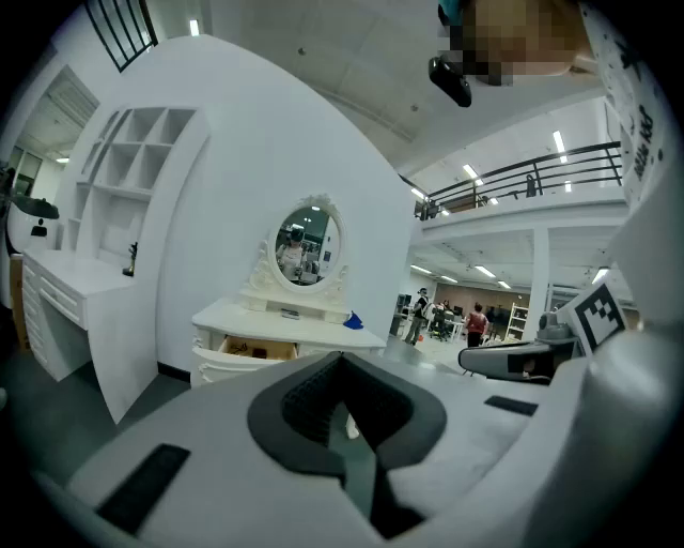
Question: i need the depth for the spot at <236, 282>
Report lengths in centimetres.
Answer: 95.2 cm

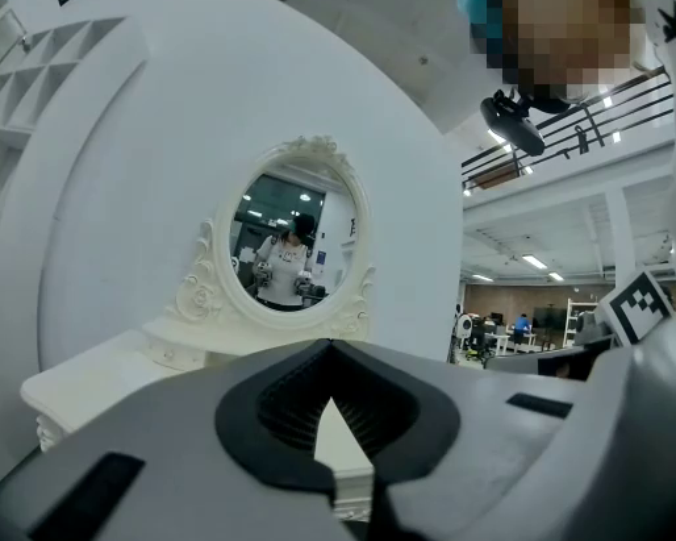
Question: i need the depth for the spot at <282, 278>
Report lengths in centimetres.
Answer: 66.7 cm

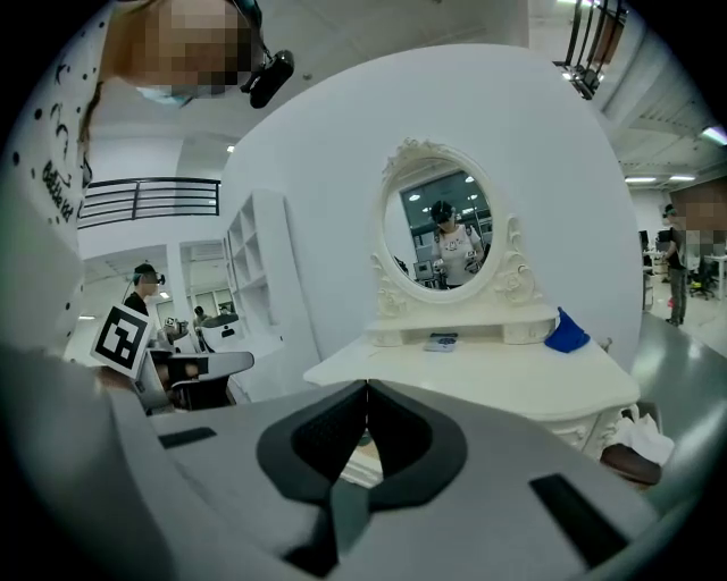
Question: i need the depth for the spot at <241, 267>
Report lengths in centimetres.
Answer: 146.7 cm

